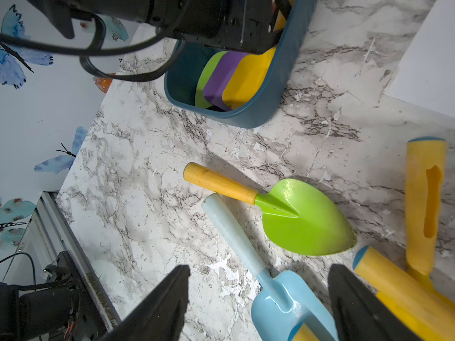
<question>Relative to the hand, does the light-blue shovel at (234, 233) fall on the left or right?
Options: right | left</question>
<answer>left</answer>
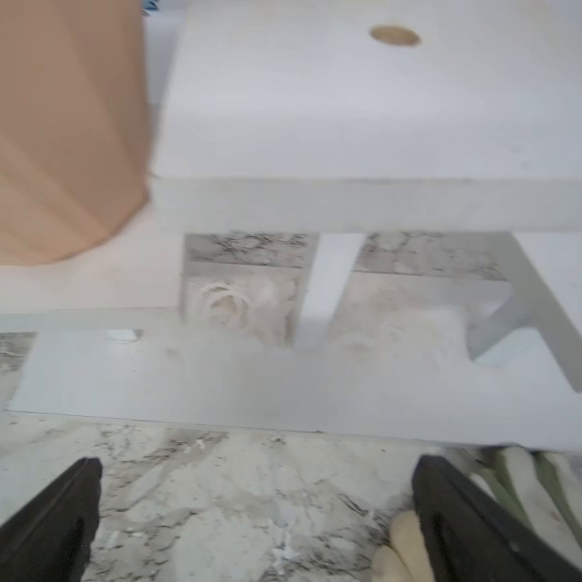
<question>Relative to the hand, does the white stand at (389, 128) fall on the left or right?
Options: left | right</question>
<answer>right</answer>
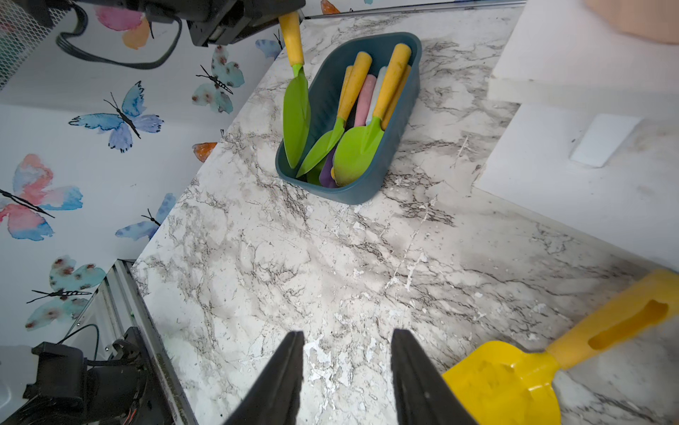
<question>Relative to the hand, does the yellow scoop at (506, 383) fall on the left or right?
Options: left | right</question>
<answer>right</answer>
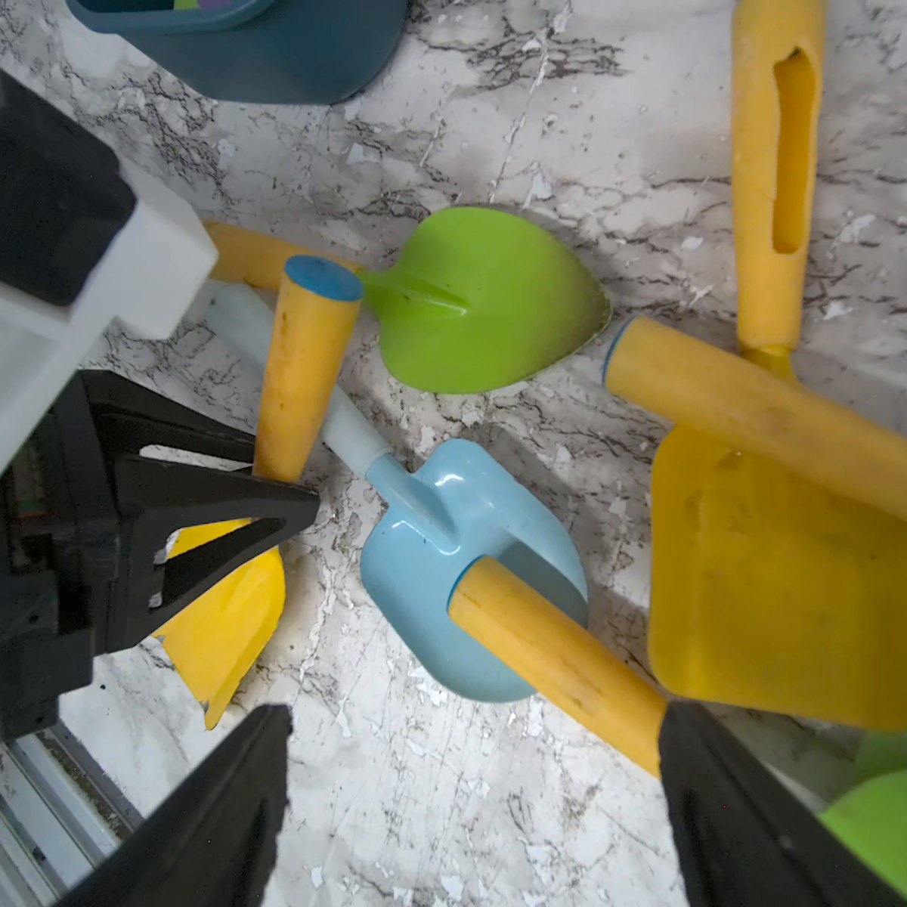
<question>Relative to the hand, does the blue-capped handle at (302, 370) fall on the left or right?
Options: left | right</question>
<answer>left</answer>
